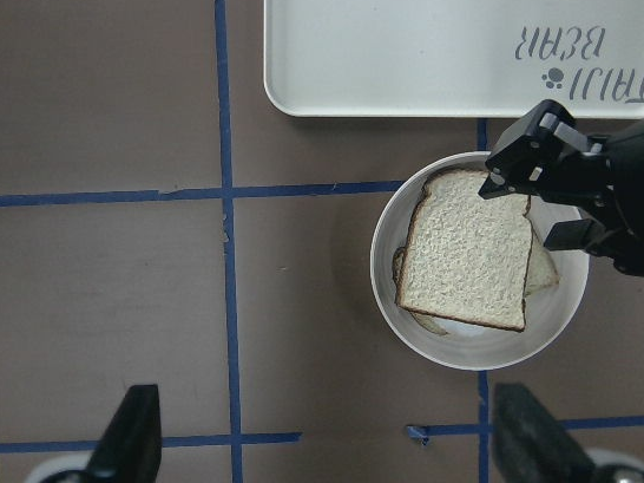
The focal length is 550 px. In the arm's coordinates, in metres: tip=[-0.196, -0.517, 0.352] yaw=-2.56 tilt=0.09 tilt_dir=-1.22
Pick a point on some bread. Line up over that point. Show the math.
Bread: at (466, 255)
Spot straight below the gripper: (288, 254)
Gap right in the image ≈ 0.155 m
Gap up in the image ≈ 0.001 m
Image right, in the arm's axes = (cos(yaw), sin(yaw)) = (cos(-2.56), sin(-2.56)) = (-0.836, -0.549)
Image up, in the arm's axes = (-sin(yaw), cos(yaw)) = (0.549, -0.836)
Move = gap right × image right + gap up × image up = 0.155 × (-0.836, -0.549) + 0.001 × (0.549, -0.836) = (-0.129, -0.086) m
Target = tip + move = (-0.196, -0.517) + (-0.129, -0.086) = (-0.325, -0.603) m
Length of the move = √((-0.129)² + (-0.086)²) = 0.155 m
Lined up to begin with (within 0.02 m)? 0.155 ≥ 0.02, so no
